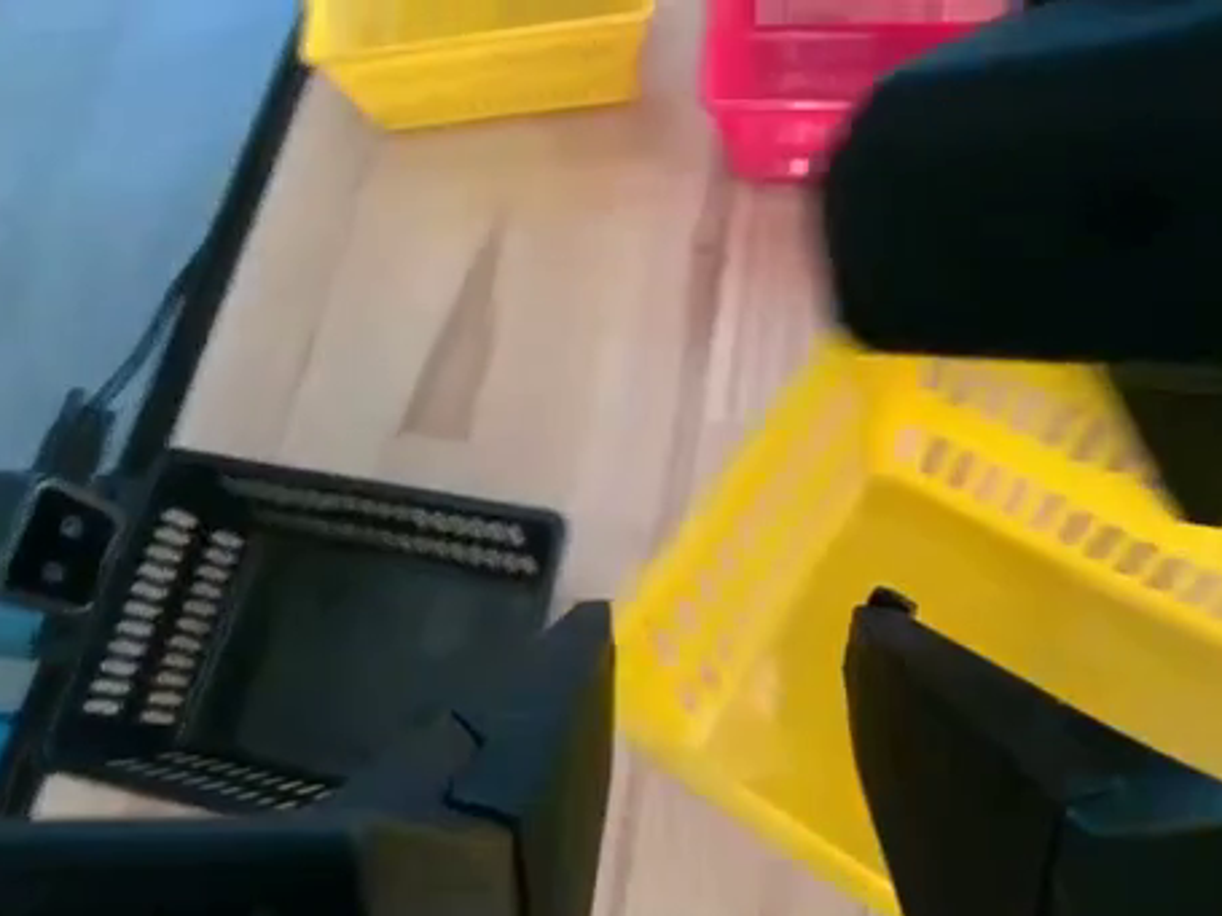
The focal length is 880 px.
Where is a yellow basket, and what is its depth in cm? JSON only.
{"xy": [436, 63], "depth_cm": 38.5}
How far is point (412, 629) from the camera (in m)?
0.333
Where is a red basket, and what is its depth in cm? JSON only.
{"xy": [801, 52], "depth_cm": 40.3}
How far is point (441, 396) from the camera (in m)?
0.369
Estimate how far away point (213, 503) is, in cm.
32.5
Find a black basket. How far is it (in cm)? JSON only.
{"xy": [323, 600], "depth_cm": 34.1}
